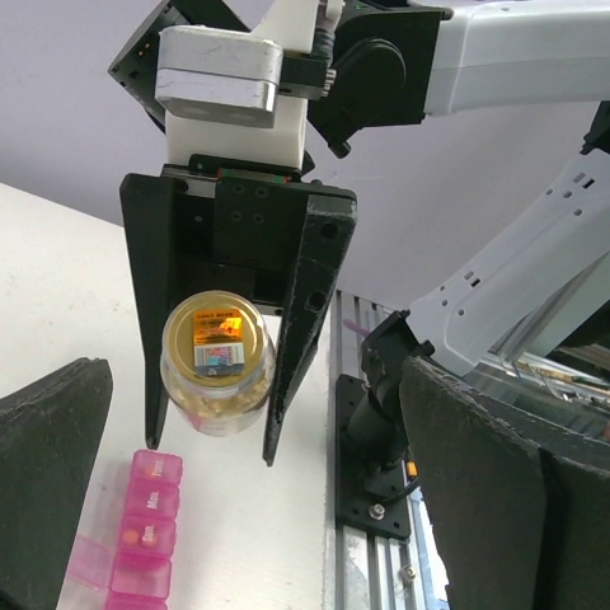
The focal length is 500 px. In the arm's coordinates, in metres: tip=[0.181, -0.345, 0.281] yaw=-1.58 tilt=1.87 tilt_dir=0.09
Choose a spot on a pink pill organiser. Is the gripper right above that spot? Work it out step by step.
Pink pill organiser: at (134, 575)
Going straight down, the gripper lands: below the image
Error right in the image ≈ -0.009 m
Error up in the image ≈ 0.065 m
Image right, in the arm's axes = (cos(yaw), sin(yaw)) = (cos(-1.58), sin(-1.58)) = (-0.009, -1.000)
Image up, in the arm's axes = (-sin(yaw), cos(yaw)) = (1.000, -0.009)
Move = error right · image right + error up · image up = -0.009 · (-0.009, -1.000) + 0.065 · (1.000, -0.009) = (0.065, 0.008) m
Target = tip + move = (0.181, -0.345) + (0.065, 0.008) = (0.246, -0.337) m
Length of the move = √(0.065² + 0.008²) = 0.065 m
Lined up (within 0.02 m)? 0.065 ≥ 0.02, so no
